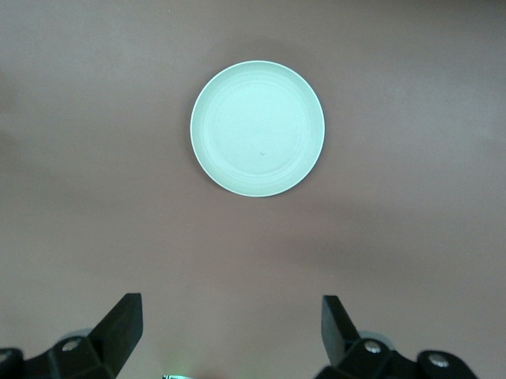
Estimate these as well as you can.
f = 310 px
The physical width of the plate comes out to 0.225 metres.
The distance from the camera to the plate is 0.524 metres.
